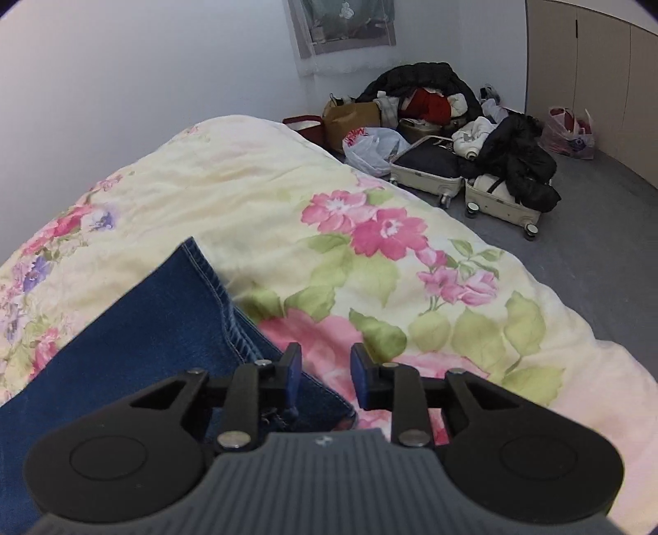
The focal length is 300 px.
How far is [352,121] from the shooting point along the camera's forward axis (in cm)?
160.4

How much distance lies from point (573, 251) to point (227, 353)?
1.424 meters

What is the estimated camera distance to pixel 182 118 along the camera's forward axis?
144.6 centimetres

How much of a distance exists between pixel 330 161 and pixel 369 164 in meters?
1.202

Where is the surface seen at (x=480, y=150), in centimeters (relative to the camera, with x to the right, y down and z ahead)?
(68.8, -55.8, 115.9)

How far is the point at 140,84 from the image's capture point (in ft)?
3.931

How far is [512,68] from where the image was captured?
1.708 metres

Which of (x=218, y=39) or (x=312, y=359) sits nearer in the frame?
(x=312, y=359)

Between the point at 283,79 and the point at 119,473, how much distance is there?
6.627 ft

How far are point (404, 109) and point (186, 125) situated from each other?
130.6 centimetres

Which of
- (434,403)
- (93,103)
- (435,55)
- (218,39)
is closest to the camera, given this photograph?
(434,403)

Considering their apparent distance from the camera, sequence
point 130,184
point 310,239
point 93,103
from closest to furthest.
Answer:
point 310,239, point 130,184, point 93,103

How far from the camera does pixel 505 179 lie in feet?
3.670

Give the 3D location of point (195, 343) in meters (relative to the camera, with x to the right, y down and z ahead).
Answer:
(-0.097, 0.050, 0.215)

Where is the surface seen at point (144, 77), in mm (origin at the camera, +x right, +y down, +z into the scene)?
(-972, -1067, 1190)

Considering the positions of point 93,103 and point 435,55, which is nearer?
point 93,103

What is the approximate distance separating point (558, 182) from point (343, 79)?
1537mm

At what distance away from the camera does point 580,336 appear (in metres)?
0.172

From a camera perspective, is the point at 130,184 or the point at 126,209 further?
the point at 130,184

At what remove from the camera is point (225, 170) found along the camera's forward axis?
0.436 m

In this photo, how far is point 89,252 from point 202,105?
148.2 centimetres

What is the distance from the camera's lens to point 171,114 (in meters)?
1.399

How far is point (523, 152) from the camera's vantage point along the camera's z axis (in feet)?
3.416
